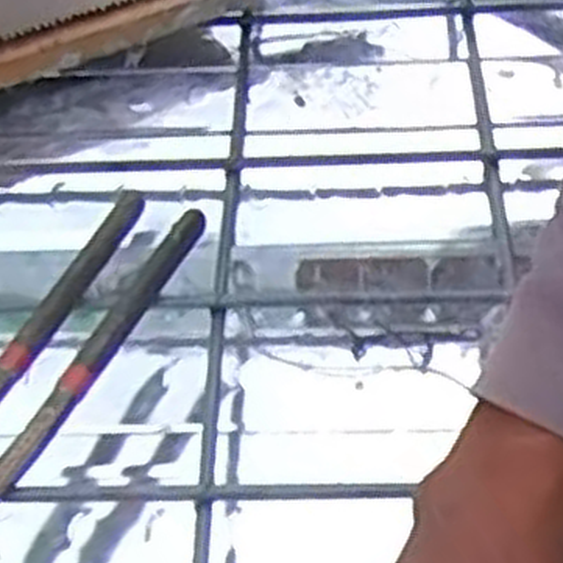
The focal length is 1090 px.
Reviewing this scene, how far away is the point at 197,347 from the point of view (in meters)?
0.579

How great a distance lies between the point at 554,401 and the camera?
29.7cm

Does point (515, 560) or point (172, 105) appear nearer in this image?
point (515, 560)

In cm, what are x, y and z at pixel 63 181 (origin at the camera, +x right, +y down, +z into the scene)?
(-12.0, -5.5, 59.9)

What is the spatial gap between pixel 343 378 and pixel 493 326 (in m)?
0.083

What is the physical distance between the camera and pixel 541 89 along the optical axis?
2.111 feet

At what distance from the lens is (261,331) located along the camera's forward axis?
576mm

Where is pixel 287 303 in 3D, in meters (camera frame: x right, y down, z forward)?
(0.003, 0.011, 0.555)

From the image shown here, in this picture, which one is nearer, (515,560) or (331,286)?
(515,560)

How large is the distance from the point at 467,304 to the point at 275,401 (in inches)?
4.37

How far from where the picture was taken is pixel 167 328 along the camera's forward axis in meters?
0.584

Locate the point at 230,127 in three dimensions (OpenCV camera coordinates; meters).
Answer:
(-0.029, -0.088, 0.620)

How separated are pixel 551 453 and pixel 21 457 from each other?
0.243 metres

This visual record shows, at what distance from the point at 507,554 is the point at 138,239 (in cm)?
32.4

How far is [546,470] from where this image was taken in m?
0.293

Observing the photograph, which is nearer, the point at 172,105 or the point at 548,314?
the point at 548,314

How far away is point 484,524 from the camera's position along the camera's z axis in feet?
0.981

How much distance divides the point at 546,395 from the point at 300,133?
0.344 metres

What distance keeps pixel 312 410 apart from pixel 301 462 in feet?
0.089

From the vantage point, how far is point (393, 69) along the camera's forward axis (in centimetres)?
65.1

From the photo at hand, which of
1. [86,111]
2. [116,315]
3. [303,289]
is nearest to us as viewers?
[116,315]

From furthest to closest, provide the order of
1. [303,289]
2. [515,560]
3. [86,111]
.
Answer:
1. [86,111]
2. [303,289]
3. [515,560]

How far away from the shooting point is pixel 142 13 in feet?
2.080
